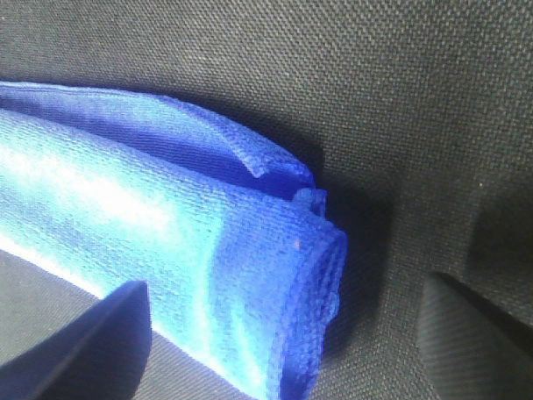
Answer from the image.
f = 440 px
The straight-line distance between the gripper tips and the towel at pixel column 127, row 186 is 7 cm.
